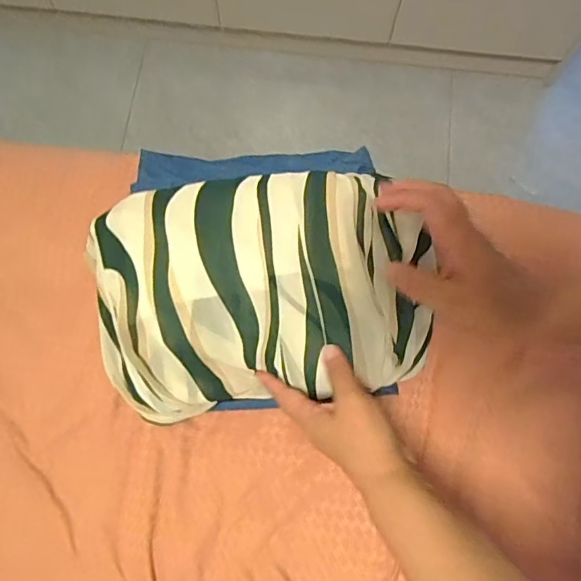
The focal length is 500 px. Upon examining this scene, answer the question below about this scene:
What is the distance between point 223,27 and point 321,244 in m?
1.090

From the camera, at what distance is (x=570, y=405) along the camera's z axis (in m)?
0.564

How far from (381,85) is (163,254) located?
3.708 ft

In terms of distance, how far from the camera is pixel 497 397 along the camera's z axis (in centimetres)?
55.6

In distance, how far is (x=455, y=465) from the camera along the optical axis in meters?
0.539

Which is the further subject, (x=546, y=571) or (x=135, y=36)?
(x=135, y=36)

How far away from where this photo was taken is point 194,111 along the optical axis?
1.215 meters

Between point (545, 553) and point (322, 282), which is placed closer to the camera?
point (322, 282)

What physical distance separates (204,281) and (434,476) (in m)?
0.325

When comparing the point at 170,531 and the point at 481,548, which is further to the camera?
the point at 170,531

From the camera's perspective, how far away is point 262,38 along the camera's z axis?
1323 mm

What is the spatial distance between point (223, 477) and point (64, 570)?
189 mm

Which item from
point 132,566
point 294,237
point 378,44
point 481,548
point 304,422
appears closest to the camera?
point 481,548

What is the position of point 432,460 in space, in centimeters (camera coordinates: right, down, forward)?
(15.3, 18.4, 53.7)

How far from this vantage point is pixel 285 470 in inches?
21.36

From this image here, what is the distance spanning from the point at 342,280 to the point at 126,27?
1221 mm

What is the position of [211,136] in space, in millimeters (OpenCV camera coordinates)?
(-198, -383, 1236)

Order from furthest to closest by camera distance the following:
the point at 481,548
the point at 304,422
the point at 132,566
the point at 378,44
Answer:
the point at 378,44 > the point at 132,566 > the point at 304,422 > the point at 481,548

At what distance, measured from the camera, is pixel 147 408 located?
48.3 cm

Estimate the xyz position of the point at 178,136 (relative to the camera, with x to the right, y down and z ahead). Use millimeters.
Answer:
(-276, -380, 1225)

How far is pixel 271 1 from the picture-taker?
1224mm

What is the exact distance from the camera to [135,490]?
1.764 feet

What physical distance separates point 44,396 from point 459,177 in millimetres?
1031
